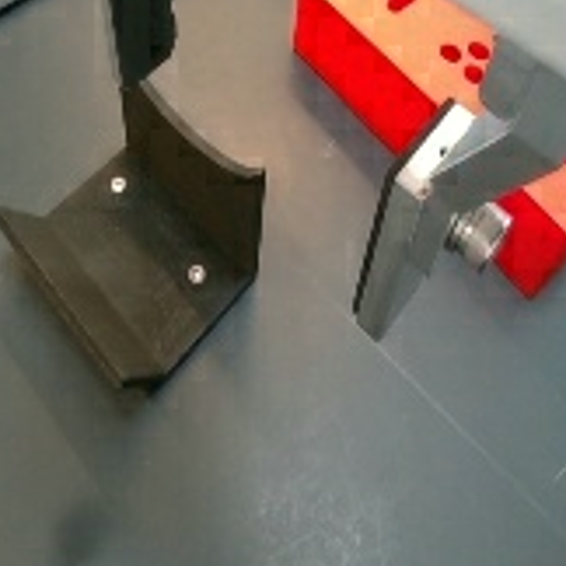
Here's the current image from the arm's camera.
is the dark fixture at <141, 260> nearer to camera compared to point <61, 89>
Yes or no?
Yes

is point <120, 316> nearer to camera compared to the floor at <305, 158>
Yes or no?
Yes

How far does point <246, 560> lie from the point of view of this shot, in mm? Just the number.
272

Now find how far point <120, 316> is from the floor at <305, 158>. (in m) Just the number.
0.159

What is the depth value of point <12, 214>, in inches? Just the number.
12.1

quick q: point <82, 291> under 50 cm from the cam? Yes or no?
Yes

